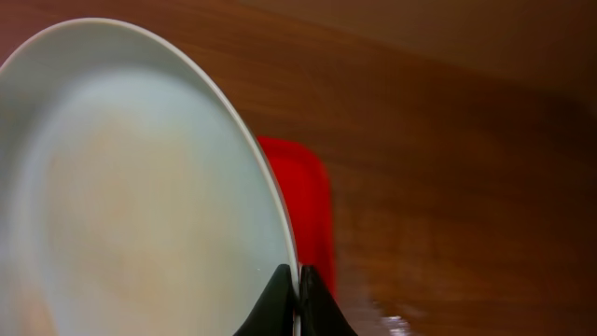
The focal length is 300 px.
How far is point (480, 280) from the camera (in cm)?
37.9
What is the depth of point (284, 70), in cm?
41.6
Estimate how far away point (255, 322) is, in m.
0.06
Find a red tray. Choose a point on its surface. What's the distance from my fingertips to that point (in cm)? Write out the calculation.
Where the fingertips would meet: at (295, 278), depth ≈ 9.5 cm
Red tray: at (297, 167), depth ≈ 35.4 cm
Forward = object depth - fingertip depth = 35.4 - 9.5 = 25.9 cm
Right of the fingertips ≈ 0.2 cm
Down from the fingertips ≈ -3.4 cm
Straight-line distance = √(forward² + right² + down²) = √(25.9² + 0.2² + (-3.4)²) = 26.1 cm
